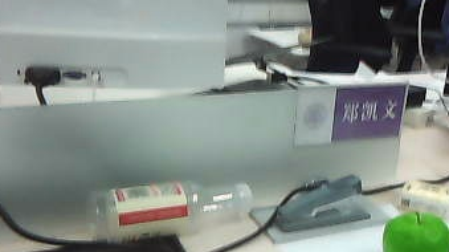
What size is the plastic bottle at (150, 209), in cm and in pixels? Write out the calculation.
Actual span ≈ 20.0 cm
Opposite edges: (94, 217), (251, 197)
Span in pixels = √((251 - 94)² + (217 - 197)²) = 158 px
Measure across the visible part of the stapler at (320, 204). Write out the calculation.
Actual span ≈ 5.0 cm
Opposite edges: (317, 189), (324, 225)
Span in pixels = √((324 - 317)² + (225 - 189)²) = 37 px
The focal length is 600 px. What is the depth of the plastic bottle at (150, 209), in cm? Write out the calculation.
Distance = focal length · actual span / span in pixels = 600 · 20.0 / 158 = 75.9 cm
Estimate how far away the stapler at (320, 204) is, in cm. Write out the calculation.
Distance = focal length · actual span / span in pixels = 600 · 5.0 / 37 = 81.1 cm
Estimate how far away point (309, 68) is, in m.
2.38
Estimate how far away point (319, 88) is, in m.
0.82
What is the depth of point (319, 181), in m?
0.89
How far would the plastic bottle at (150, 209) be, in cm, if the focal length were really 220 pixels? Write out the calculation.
Distance = focal length · actual span / span in pixels = 220 · 20.0 / 158 = 27.8 cm
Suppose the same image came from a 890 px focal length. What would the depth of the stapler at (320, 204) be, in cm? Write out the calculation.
Distance = focal length · actual span / span in pixels = 890 · 5.0 / 37 = 120.3 cm
